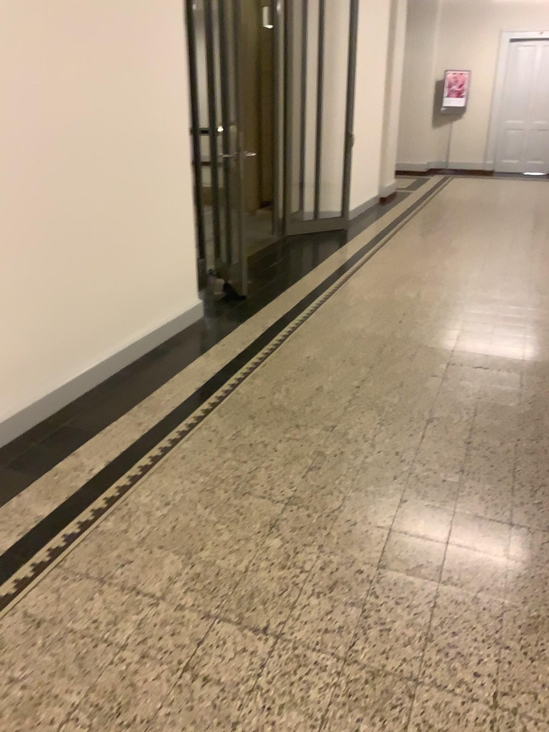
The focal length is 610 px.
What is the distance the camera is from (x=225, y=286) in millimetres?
4664

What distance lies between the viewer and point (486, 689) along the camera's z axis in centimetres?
162

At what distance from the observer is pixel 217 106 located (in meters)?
4.07

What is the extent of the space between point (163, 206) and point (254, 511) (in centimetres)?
214

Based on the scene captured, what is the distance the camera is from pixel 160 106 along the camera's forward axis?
3.51 meters

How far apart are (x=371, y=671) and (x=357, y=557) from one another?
1.48 ft

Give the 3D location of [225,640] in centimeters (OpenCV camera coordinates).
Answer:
(-14, 82, 176)

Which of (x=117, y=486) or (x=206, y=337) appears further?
(x=206, y=337)

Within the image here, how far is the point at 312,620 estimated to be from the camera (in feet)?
6.01

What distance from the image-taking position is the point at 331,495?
2.41 metres

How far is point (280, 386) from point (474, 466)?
3.72 feet

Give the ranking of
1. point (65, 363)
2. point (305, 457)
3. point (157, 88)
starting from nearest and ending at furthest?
point (305, 457), point (65, 363), point (157, 88)

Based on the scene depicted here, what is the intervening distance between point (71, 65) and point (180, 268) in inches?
57.9

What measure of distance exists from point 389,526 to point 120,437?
4.25ft

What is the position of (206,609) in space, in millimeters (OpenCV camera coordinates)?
(-206, 769, 1871)

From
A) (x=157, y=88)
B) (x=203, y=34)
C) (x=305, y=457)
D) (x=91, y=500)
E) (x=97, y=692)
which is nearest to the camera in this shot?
(x=97, y=692)

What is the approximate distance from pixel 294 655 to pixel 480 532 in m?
0.87

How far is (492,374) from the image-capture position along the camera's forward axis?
3430 millimetres

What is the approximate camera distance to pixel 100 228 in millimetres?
3195

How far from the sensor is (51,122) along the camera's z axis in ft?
9.01

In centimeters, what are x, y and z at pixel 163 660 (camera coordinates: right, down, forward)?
(-31, 84, 170)

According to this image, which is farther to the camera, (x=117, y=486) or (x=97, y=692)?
(x=117, y=486)

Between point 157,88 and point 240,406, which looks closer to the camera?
point 240,406
